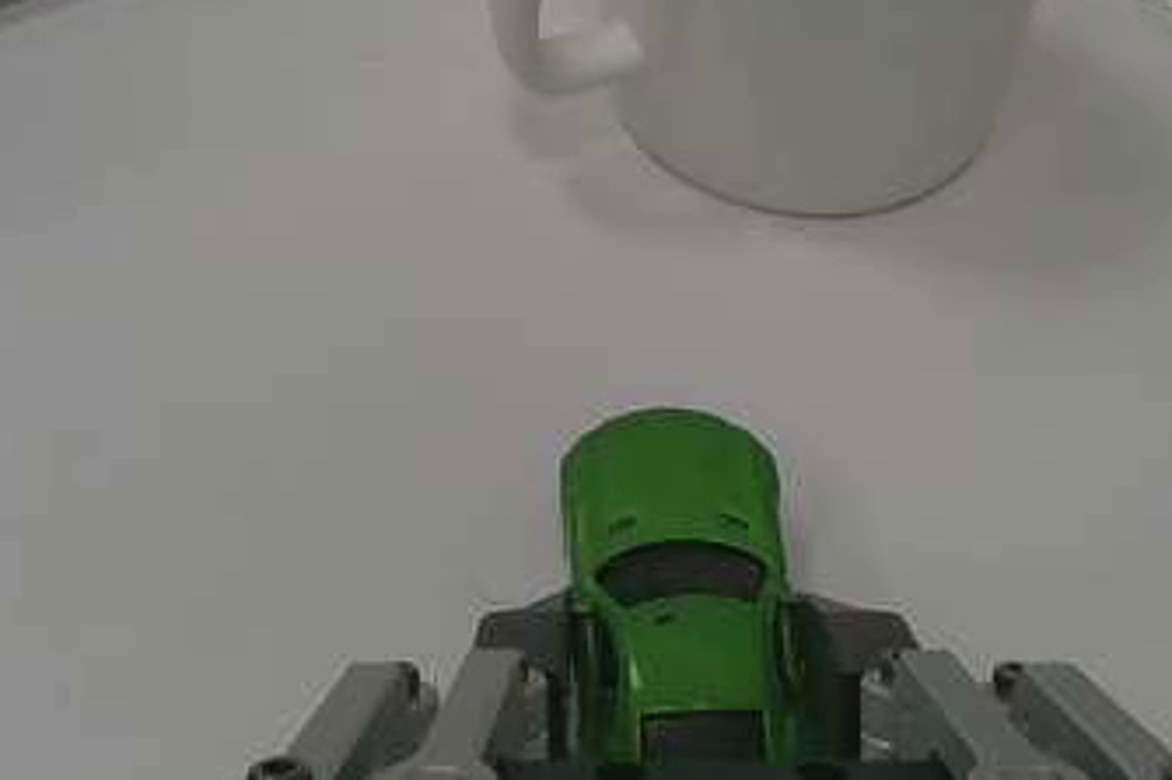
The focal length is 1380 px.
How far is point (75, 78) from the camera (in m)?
0.300
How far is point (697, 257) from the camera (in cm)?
28.5
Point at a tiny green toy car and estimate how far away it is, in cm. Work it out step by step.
Position in the image: (680, 589)
Edges: (570, 594), (787, 582)
Span in pixels = sqrt((787 - 570)**2 + (594 - 582)**2) = 217 px
Physical span ~ 3.3 cm
Depth = focal length * physical span / span in pixels = 1380 * 3.3 / 217 = 21.0 cm
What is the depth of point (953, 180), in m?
0.304
